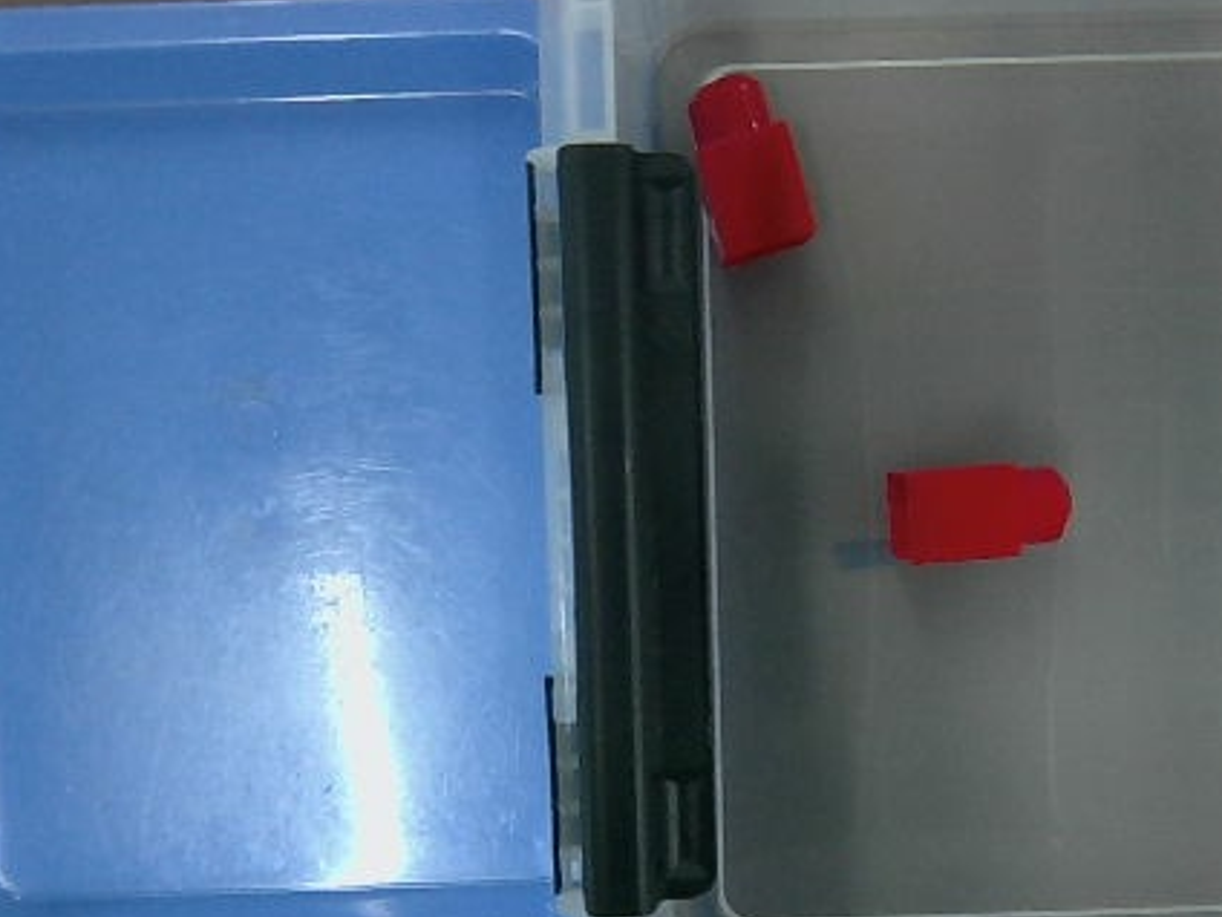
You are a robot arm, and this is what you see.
How far is the block at pixel 981,511 from where the picture was taken?
approximately 44.7 centimetres

Give me the longest visible dimension of the block at pixel 981,511.
approximately 6.2 centimetres

For my lab report, what is the width of the block at pixel 981,511?
approximately 3.2 centimetres

How far does the clip at pixel 635,523 lie from the point of view of this shot?
approximately 30.9 centimetres

What's the spatial distance between the block at pixel 981,511 and the clip at pixel 635,523?
approximately 18.0 centimetres

